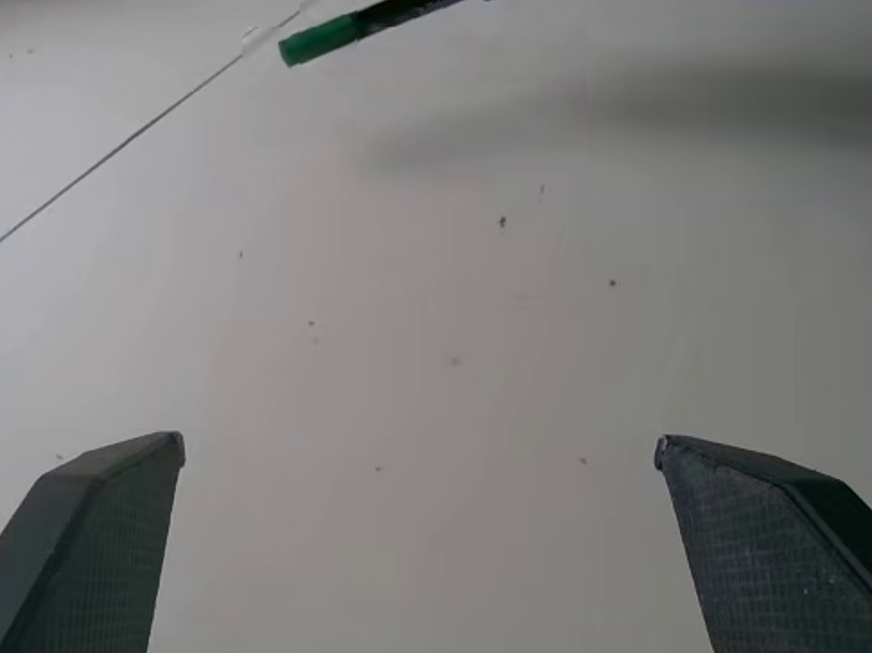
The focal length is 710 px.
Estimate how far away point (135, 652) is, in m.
0.082
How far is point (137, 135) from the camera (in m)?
0.316
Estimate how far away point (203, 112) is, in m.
0.321
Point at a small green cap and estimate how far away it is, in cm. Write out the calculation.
Location: (331, 36)
Edges: (281, 56), (358, 24)
Size in the image = √((358 − 281)² + (56 − 24)²) = 83 px
Real size ≈ 3.2 cm
Distance = focal length × real size ÷ size in the image = 710 × 3.2 ÷ 83 = 27.4 cm
